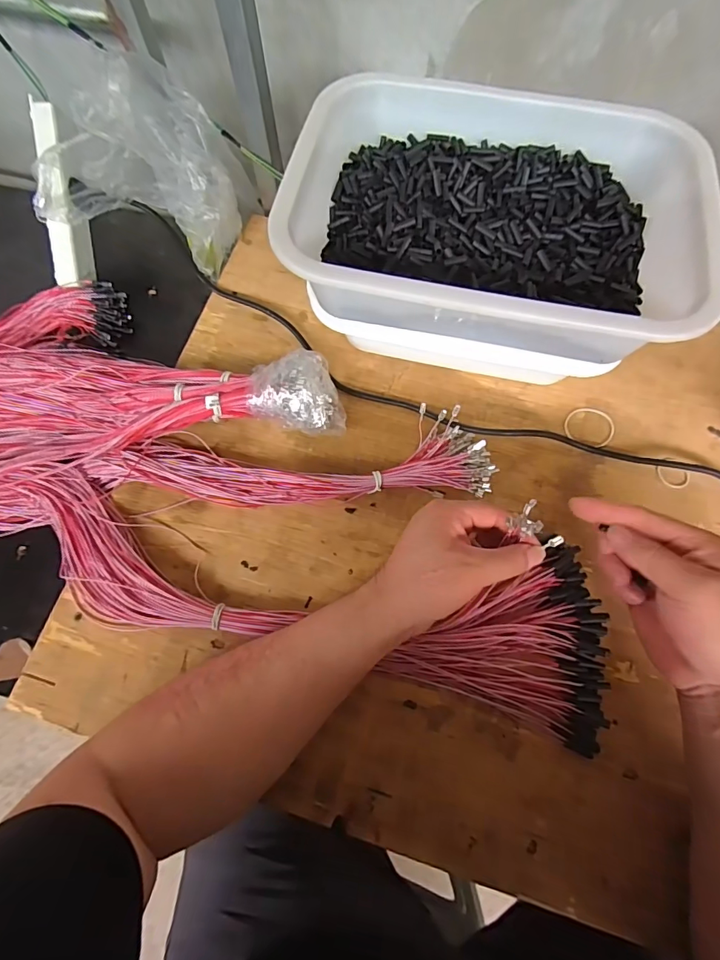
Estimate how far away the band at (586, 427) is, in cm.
45.3
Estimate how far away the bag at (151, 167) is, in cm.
48.6
